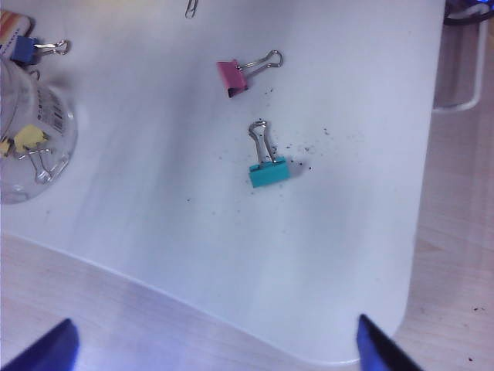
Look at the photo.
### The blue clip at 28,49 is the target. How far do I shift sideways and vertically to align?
194 millimetres left, 21 millimetres up.

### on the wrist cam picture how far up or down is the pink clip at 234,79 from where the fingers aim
12 millimetres up.

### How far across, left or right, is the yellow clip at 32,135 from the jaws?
149 millimetres left.

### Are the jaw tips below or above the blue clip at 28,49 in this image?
Below.

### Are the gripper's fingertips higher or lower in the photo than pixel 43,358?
Higher.

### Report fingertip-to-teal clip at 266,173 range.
142 millimetres.

